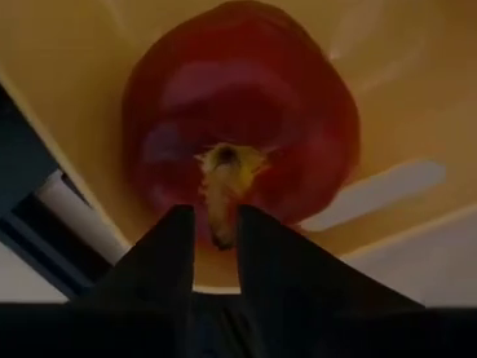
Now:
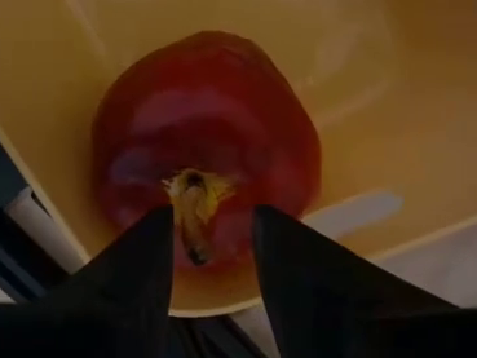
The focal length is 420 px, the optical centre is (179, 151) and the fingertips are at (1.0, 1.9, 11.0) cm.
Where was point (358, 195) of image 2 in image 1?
[399, 165]
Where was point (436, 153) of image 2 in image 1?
out of view
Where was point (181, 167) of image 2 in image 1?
[214, 141]
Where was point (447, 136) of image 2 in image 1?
out of view
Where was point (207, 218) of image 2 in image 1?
[242, 192]
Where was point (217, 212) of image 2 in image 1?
[252, 186]
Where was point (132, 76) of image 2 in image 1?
[160, 50]
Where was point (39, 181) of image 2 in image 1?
[71, 162]
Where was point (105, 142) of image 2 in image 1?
[135, 120]
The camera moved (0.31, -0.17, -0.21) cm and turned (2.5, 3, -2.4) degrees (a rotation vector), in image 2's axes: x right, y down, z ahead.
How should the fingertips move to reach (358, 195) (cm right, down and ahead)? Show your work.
In image 1: (399, 165)
Lens distortion: small, but there's too little parallax to triangulate reliably
Depth ≈ 14.0 cm
Right of the camera = (x - centre x) · depth / focal length = (358 - 179) · 14.0 / 420 = 6.0 cm
Down from the camera = (y - centre y) · depth / focal length = (195 - 151) · 14.0 / 420 = 1.5 cm
Offset = (right, down, depth) - fingertips = (6.0, 1.5, 14.0) - (1.0, 1.9, 11.0) = (5.0, -0.4, 3.0) cm
Between the fingers? no
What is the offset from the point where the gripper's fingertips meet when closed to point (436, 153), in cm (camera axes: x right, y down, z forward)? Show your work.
In image 1: out of view, so can't triangulate
Depth ≈ 13.8 cm
Right of the camera = (x - centre x) · depth / focal length = (436 - 179) · 13.8 / 420 = 8.4 cm
Down from the camera = (y - centre y) · depth / focal length = (153 - 151) · 13.8 / 420 = 0.1 cm
Offset = (right, down, depth) - fingertips = (8.4, 0.1, 13.8) - (1.0, 1.9, 11.0) = (7.4, -1.8, 2.8) cm
Between the fingers? no
